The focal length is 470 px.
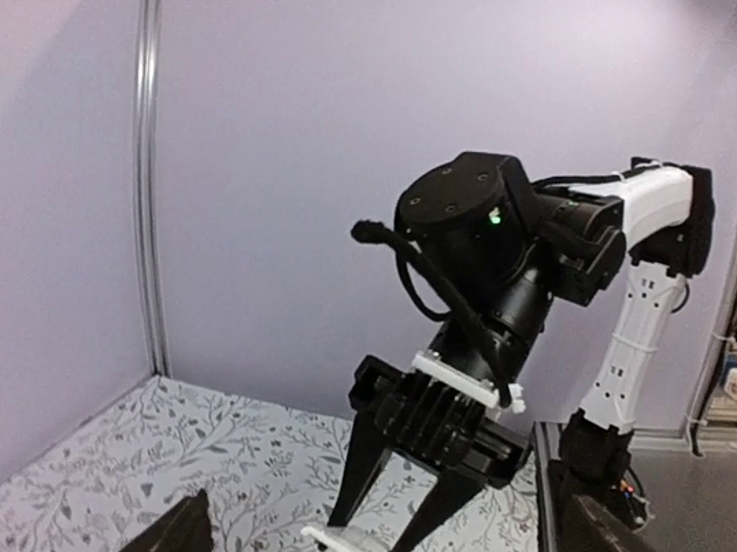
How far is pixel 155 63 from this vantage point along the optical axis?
739 millimetres

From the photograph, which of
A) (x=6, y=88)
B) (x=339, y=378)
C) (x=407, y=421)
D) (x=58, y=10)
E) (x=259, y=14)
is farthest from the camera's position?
(x=339, y=378)

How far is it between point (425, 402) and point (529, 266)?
10.8 cm

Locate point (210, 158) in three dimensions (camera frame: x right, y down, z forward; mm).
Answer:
(-273, -204, 760)

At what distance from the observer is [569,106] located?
0.603m

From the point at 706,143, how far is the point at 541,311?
21.22 inches

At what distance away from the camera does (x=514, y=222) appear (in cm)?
24.4

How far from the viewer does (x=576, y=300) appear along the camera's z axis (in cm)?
27.8

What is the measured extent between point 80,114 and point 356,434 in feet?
2.250

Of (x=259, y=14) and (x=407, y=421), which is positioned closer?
(x=407, y=421)

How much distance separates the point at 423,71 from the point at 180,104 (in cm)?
42.9

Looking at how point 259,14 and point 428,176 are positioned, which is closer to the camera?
point 428,176

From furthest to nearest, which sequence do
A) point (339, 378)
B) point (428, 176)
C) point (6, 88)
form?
1. point (339, 378)
2. point (6, 88)
3. point (428, 176)

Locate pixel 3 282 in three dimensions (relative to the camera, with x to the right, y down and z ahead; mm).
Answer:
(-506, 6, 513)

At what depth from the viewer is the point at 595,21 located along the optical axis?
0.559 meters

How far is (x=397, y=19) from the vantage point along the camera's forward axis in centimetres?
62.9

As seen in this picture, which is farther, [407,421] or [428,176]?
[428,176]

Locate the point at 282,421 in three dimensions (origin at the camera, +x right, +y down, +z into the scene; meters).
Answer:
(-0.141, 0.236, 0.728)

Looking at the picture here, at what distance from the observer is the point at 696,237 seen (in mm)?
407

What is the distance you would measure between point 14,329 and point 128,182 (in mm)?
339

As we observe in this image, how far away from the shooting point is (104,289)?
729 millimetres

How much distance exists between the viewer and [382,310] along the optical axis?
74.9 cm

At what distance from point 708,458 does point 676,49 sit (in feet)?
2.161
